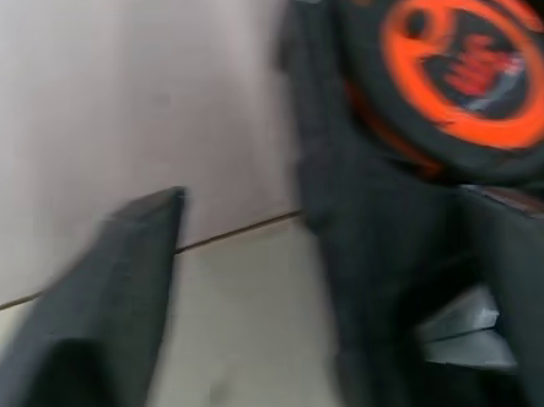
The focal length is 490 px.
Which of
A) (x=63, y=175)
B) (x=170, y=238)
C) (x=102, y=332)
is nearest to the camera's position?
(x=102, y=332)

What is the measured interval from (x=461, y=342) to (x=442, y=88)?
0.186ft

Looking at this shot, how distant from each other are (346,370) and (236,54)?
0.085 meters

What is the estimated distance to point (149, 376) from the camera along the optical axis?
3.06 inches

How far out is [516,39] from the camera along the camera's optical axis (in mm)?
120

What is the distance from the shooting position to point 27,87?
0.118 meters

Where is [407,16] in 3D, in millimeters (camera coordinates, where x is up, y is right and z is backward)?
(46, 33, -116)

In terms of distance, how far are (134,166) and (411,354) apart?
0.245ft

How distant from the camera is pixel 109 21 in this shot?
12.7 cm

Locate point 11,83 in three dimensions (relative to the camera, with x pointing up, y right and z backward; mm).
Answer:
(29, -63, -118)

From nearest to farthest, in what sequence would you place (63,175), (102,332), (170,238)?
(102,332) → (170,238) → (63,175)

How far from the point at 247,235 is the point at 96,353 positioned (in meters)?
0.055

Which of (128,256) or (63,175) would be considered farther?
(63,175)

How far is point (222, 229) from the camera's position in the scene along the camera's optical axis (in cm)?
11.4

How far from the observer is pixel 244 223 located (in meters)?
0.116

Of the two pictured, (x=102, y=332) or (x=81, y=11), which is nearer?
(x=102, y=332)

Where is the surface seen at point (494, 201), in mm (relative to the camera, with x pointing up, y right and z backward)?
(0, 43, -91)

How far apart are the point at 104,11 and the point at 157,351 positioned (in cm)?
9.2

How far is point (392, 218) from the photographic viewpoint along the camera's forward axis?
102mm

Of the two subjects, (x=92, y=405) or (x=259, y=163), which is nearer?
(x=92, y=405)

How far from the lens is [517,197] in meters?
0.094

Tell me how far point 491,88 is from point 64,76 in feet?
0.345

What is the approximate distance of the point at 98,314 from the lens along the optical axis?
6.5 centimetres
